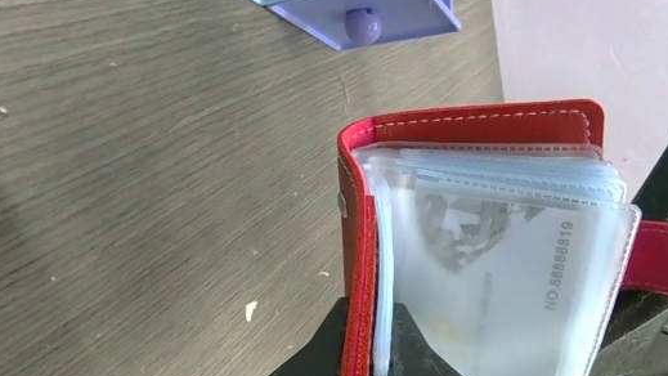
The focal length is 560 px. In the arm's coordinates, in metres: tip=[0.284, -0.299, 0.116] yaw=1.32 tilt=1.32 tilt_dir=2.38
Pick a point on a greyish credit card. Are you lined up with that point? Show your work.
Greyish credit card: at (501, 299)
Where the gripper would land if it went straight down: (365, 309)
Error right in the image: about 0.001 m
Error up in the image: about 0.002 m
Image right, in the arm's axes = (cos(yaw), sin(yaw)) = (cos(1.32), sin(1.32)) = (0.248, 0.969)
Image up, in the arm's axes = (-sin(yaw), cos(yaw)) = (-0.969, 0.248)
Move = error right * image right + error up * image up = 0.001 * (0.248, 0.969) + 0.002 * (-0.969, 0.248) = (-0.002, 0.001) m
Goal = tip + move = (0.284, -0.299) + (-0.002, 0.001) = (0.282, -0.298) m
Distance to move = sqrt((-0.002)^2 + 0.001^2) = 0.002 m
Lined up (within 0.02 m)? 0.002 < 0.02, so yes
